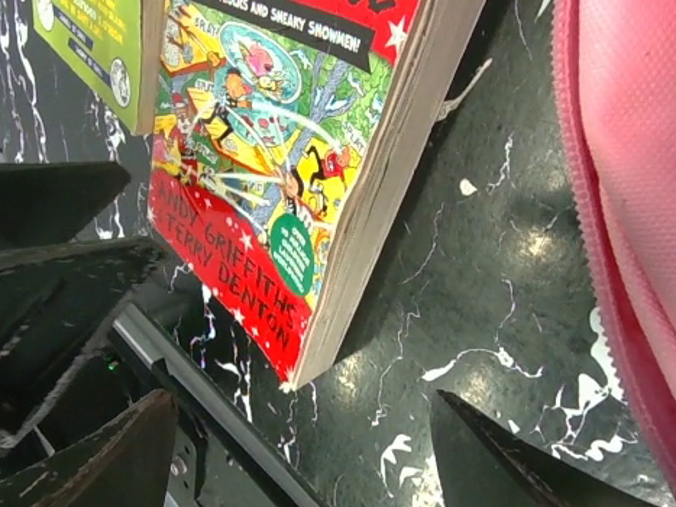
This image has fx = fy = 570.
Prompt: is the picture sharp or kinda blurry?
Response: it's a bit soft and grainy, but the big lettering is still readable.

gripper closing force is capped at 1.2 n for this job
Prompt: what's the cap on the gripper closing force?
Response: it's capped at 1.2 n.

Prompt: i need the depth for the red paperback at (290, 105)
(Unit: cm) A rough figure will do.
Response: 20cm.

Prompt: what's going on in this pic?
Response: a robot gripper is over a dark marble-patterned surface with a colourful paperback, part of a green book and something pink with a zipper edge.

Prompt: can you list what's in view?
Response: there's a colourful paperback, part of a green book, a pink zippered item, dark gripper parts and a black marbled surface.

